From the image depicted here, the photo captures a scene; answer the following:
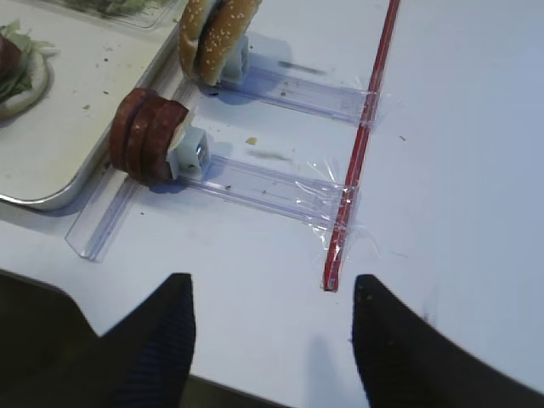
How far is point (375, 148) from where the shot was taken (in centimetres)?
35.9

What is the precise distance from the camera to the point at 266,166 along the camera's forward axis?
34.3 centimetres

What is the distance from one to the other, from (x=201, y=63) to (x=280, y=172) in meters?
0.108

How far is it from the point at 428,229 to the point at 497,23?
0.282m

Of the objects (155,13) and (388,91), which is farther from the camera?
(155,13)

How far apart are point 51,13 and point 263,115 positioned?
248mm

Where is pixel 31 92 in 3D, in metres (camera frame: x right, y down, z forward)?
(-0.204, -0.083, 0.351)

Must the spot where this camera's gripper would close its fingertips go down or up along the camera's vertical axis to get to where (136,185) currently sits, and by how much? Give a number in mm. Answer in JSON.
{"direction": "up", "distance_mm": 30}

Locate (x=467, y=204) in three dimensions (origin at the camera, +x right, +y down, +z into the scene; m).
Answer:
(0.155, 0.010, 0.334)

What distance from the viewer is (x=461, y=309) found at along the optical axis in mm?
289

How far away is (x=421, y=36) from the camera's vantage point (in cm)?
43.9

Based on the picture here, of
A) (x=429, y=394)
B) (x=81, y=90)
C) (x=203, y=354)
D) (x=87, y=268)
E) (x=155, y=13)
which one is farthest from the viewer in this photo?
(x=155, y=13)

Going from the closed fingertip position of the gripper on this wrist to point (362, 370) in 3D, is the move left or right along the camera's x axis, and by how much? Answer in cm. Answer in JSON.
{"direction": "right", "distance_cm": 2.3}

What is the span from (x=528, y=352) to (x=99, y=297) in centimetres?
28.7

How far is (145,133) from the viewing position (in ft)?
0.925

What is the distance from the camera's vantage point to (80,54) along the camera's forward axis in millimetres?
393

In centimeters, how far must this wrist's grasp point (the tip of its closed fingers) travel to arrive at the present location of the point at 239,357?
16.5

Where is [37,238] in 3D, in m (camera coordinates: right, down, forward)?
(-0.169, 0.034, 0.300)

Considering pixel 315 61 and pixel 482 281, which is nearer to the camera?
pixel 482 281

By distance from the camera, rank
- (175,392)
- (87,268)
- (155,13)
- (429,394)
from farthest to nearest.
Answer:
(155,13), (87,268), (175,392), (429,394)

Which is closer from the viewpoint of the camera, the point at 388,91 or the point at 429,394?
the point at 429,394

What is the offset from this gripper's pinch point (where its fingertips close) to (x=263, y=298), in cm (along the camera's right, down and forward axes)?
(-0.7, 4.9, 16.3)

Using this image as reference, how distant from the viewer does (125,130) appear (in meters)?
0.280

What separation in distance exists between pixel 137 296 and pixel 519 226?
0.953 feet

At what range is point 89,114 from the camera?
35.7 centimetres

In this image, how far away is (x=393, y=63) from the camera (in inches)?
16.34
